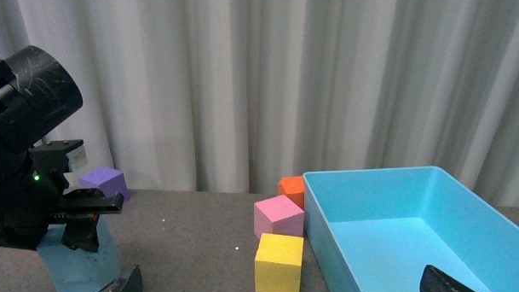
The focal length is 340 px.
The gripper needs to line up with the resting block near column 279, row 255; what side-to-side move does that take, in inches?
Maybe 1.3 inches right.

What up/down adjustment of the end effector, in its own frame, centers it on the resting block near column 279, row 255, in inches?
Move 8.2 inches down.

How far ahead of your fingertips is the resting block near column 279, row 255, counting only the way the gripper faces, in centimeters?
About 26.1 centimeters, forward only.

